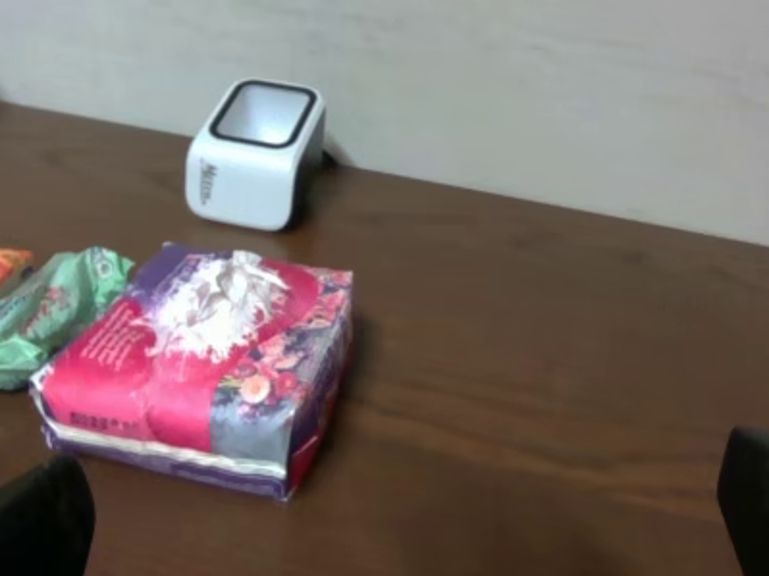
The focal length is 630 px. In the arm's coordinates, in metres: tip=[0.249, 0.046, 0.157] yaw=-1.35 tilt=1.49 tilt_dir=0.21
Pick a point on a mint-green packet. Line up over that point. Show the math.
Mint-green packet: at (2, 341)
Spot straight below the gripper: below the picture
Error right in the picture ~ -0.179 m
Error up in the picture ~ 0.183 m
Picture right, in the arm's axes = (cos(yaw), sin(yaw)) = (cos(-1.35), sin(-1.35)) = (0.219, -0.976)
Picture up, in the arm's axes = (-sin(yaw), cos(yaw)) = (0.976, 0.219)
Move = error right * picture right + error up * picture up = -0.179 * (0.219, -0.976) + 0.183 * (0.976, 0.219) = (0.139, 0.215) m
Target = tip + move = (0.249, 0.046) + (0.139, 0.215) = (0.388, 0.261) m
Length of the move = sqrt(0.139**2 + 0.215**2) = 0.256 m
Lined up to begin with (within 0.02 m)? 0.256 >= 0.02, so no
